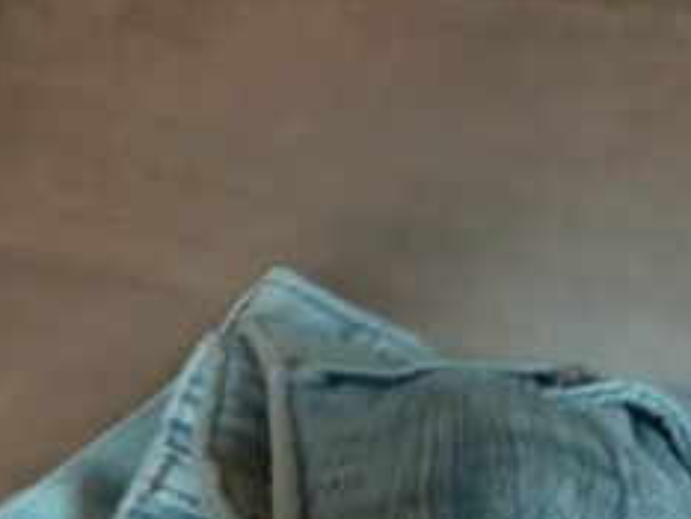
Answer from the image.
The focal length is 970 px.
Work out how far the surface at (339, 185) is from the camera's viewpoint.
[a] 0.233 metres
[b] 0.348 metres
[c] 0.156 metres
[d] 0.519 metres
b
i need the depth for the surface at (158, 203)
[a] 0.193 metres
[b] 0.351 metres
b
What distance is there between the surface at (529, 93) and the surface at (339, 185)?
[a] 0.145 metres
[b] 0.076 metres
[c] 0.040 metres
b
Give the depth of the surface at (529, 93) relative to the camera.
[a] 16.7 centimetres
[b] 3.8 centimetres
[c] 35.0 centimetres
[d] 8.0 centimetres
c
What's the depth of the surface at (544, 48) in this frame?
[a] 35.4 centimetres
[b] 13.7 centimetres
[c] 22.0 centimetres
a
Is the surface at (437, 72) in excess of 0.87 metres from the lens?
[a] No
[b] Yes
a
